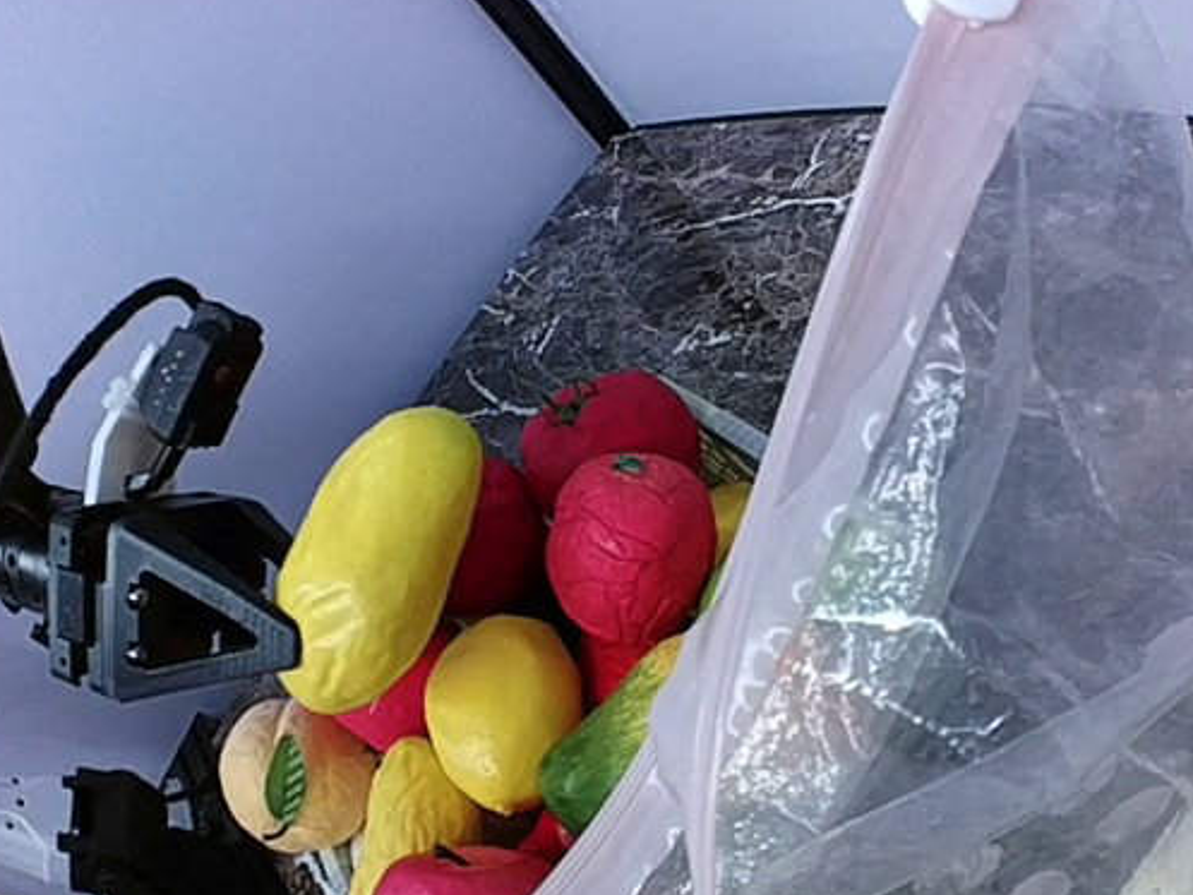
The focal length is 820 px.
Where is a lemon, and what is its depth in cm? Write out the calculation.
Location: (502, 692)
Edges: (460, 788), (543, 622)
Apparent size = √((543 - 460)² + (788 - 622)²) = 186 px
Actual size ≈ 7.3 cm
Distance from the camera = focal length × actual size / apparent size = 820 × 7.3 / 186 = 32.2 cm
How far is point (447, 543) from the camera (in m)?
0.26
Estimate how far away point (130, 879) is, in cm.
40.9
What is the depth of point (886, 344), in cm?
9.9
